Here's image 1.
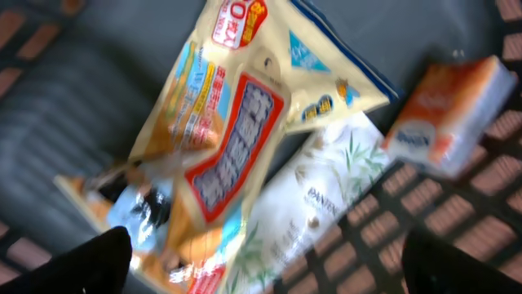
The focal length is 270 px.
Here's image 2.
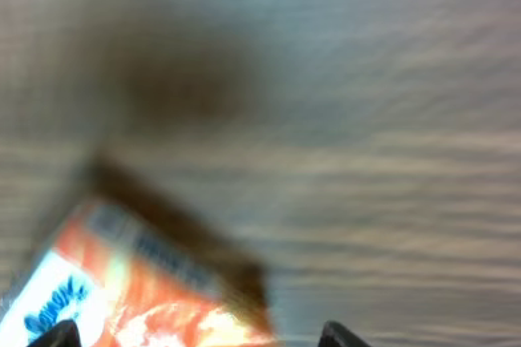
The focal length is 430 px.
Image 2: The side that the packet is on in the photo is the left.
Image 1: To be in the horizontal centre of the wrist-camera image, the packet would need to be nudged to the left.
